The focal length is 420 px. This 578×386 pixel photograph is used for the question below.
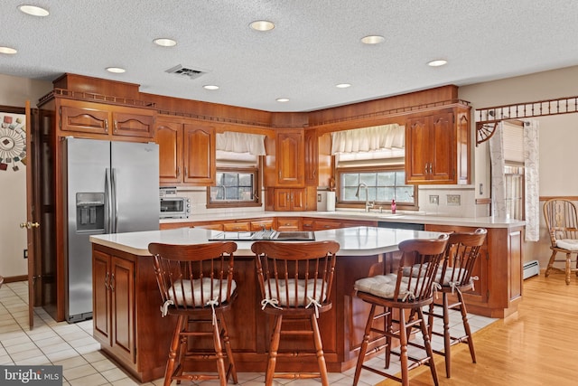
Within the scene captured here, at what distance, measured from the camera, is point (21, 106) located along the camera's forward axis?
14.4 feet

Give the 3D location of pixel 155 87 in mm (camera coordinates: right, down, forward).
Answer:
(-1525, -1209, 4766)

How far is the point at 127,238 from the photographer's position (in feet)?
10.1

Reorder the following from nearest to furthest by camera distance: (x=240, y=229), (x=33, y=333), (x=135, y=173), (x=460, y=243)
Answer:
1. (x=460, y=243)
2. (x=33, y=333)
3. (x=135, y=173)
4. (x=240, y=229)

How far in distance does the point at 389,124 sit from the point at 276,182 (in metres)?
1.86

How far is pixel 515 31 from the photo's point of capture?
10.1 feet

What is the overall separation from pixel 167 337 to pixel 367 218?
294 centimetres

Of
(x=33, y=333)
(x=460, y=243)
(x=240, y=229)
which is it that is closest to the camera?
(x=460, y=243)

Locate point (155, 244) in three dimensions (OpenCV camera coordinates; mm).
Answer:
(-732, 283, 2287)

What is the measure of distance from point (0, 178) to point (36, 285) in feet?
6.94

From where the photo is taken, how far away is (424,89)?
491 cm

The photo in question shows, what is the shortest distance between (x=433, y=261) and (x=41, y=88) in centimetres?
437

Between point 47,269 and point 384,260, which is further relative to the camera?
point 47,269

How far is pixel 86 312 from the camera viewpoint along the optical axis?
4.07 meters

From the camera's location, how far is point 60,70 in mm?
4062

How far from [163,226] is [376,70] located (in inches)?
115

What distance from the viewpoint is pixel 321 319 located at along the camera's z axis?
2.76m

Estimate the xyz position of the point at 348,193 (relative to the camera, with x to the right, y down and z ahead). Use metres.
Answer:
(0.91, 0.01, 6.42)

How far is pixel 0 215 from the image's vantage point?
18.8 ft

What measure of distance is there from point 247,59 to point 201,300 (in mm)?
2282

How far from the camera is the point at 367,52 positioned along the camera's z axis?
11.7ft

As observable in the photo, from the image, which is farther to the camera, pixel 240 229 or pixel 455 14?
pixel 240 229

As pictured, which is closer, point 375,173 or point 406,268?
point 406,268
